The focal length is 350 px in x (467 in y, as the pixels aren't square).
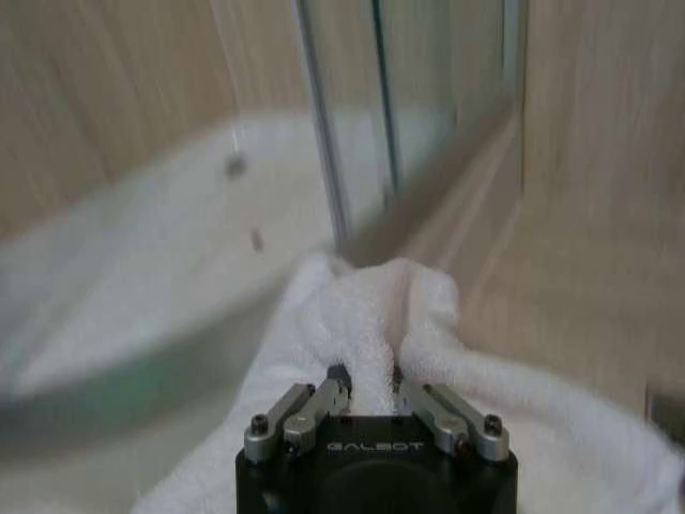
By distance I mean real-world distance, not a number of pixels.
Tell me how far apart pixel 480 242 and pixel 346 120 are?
376 millimetres

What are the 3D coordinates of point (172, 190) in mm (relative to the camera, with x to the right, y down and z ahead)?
(-414, -129, 818)

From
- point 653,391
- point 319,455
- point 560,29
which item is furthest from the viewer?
point 560,29

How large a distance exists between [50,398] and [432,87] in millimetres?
693

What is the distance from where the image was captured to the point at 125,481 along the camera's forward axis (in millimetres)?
326

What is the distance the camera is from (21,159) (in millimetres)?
767

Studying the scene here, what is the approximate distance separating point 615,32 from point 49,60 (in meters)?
1.11

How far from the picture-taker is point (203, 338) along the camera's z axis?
32.1cm

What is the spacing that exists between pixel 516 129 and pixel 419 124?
18.0cm

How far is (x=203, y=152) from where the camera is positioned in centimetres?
93.0

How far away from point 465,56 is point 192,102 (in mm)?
784

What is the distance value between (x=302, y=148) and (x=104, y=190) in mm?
516

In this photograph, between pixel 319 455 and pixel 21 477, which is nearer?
pixel 319 455

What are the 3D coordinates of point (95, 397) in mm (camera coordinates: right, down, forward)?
(-226, 91, 308)

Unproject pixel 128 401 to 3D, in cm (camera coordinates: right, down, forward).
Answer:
(-20.0, 9.5, 31.4)

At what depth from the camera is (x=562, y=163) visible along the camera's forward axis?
0.64m

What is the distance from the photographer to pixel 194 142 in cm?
99.0

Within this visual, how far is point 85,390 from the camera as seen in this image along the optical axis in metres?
0.30

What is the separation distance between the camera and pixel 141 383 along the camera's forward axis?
31.4 centimetres

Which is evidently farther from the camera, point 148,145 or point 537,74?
point 148,145

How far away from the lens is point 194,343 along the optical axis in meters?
0.32

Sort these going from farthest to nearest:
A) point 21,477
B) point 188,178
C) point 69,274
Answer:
point 188,178 > point 69,274 > point 21,477

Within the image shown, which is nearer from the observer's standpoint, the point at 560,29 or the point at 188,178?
the point at 560,29
